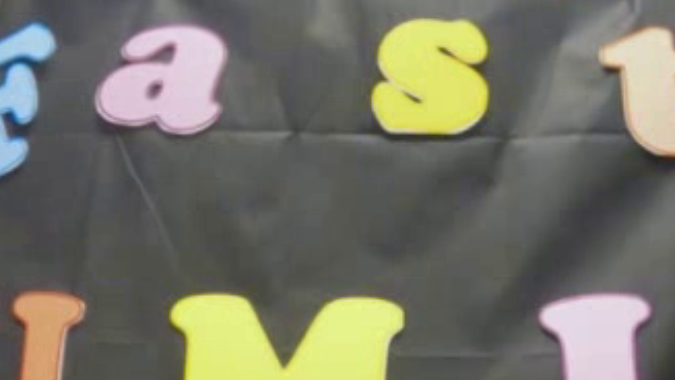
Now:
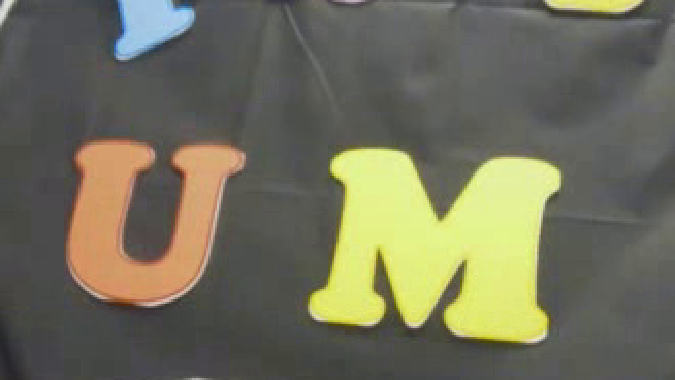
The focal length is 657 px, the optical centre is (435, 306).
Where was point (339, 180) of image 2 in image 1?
[180, 329]
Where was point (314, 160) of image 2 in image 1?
[154, 307]
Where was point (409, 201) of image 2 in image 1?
[252, 348]
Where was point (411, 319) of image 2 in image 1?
out of view
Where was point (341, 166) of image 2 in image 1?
[181, 314]
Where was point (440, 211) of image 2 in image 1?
[284, 357]
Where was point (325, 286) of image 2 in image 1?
out of view
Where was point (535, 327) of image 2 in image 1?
out of view
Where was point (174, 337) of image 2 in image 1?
out of view
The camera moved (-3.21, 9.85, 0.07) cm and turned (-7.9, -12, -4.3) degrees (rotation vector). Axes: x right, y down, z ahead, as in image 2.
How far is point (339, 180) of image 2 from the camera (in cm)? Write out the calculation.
Match in image 1: (180, 329)
Lens distortion: too large to triangulate
Depth ≈ 99.0 cm
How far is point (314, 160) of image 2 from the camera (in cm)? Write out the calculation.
Match in image 1: (154, 307)
Lens distortion: too large to triangulate
Depth ≈ 99.3 cm
